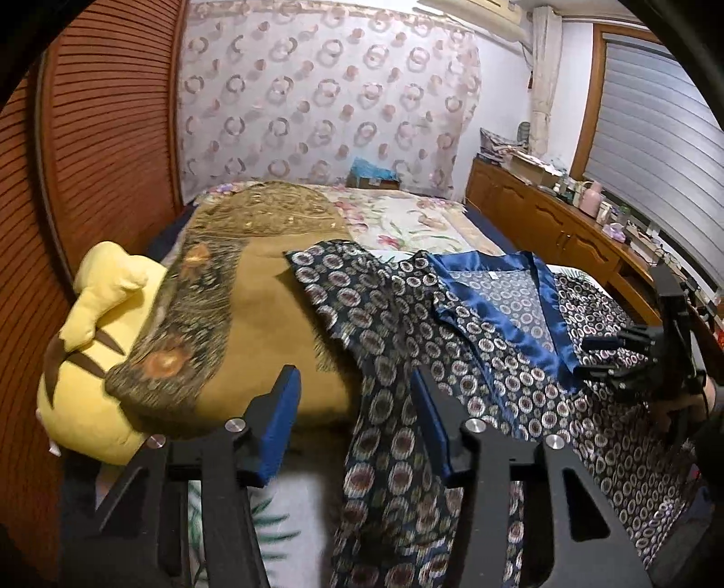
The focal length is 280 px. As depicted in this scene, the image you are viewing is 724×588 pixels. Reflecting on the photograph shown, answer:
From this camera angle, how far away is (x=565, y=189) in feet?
4.804

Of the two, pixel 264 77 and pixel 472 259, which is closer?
pixel 472 259

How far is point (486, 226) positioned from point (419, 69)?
1340 millimetres

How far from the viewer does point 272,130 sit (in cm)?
161.9

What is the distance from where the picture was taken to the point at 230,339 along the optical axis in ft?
0.529

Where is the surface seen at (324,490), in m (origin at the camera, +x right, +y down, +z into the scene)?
(-0.018, 0.112, 0.140)

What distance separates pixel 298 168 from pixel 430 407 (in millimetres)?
2078

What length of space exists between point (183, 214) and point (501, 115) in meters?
2.480

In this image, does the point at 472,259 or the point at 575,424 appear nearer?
the point at 575,424

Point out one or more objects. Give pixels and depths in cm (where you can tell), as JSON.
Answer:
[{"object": "dark blue patterned shirt", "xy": [475, 339], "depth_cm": 24.7}, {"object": "mustard patterned blanket", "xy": [254, 326], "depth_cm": 16.8}, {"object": "window blind", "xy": [655, 135]}, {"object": "yellow plush toy", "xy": [91, 362]}, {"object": "bed", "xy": [407, 217], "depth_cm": 119.1}, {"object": "curtain", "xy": [326, 99], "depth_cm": 155.9}]

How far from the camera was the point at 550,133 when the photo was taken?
4.991ft

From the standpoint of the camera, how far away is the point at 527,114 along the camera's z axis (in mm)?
1706

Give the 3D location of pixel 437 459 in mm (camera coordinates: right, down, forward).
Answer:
(24, 45, 70)

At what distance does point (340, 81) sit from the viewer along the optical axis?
1486mm

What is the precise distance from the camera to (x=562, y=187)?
57.62 inches

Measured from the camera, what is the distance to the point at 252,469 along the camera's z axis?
60 millimetres

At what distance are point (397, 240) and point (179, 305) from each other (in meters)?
0.900

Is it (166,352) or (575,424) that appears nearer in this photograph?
(166,352)
